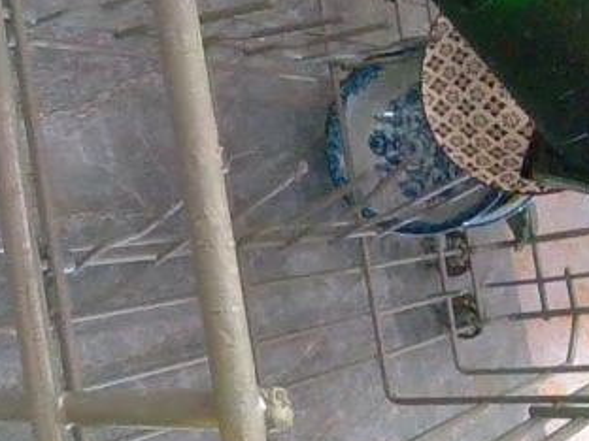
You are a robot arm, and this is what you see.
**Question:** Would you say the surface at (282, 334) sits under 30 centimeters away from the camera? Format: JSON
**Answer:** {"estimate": false}

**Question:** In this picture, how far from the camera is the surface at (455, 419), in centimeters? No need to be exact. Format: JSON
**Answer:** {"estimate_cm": 55}

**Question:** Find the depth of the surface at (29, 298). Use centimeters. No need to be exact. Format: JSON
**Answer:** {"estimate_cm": 10}

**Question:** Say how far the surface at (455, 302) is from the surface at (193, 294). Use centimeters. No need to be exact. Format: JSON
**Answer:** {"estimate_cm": 27}

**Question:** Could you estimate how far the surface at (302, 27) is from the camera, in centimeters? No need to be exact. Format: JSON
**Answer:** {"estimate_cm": 50}

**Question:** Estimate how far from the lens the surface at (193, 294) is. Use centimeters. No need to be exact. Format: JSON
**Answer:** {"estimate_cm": 39}

